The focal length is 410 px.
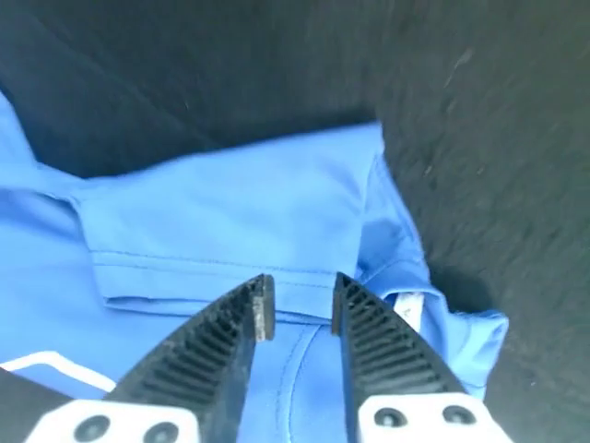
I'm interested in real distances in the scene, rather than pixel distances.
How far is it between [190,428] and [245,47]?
0.15 metres

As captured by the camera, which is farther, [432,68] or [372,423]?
[432,68]

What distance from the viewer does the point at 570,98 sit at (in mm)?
188

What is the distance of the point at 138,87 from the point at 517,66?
0.17m

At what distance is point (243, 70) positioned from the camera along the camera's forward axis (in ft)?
0.59

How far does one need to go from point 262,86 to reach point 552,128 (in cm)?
13.3

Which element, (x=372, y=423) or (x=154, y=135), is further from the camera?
(x=154, y=135)

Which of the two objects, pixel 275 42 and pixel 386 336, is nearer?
pixel 386 336

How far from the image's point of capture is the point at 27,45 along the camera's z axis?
0.18 meters

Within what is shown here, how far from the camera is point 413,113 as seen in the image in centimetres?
18.6

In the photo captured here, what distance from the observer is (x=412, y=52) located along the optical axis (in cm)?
18.3

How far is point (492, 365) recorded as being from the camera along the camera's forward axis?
0.20 metres

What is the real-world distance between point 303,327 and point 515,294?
104mm

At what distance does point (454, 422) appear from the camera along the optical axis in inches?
3.03

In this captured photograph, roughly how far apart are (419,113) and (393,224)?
0.05 metres

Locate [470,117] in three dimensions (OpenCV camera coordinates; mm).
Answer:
(74, -47, 187)

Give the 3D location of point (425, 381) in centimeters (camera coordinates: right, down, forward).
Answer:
(2.5, 3.4, 8.8)

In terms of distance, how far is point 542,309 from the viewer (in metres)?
0.20

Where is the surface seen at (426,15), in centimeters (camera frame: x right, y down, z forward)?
(5.3, -9.0, 18.2)

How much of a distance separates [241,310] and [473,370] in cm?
13.1

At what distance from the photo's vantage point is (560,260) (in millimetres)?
199
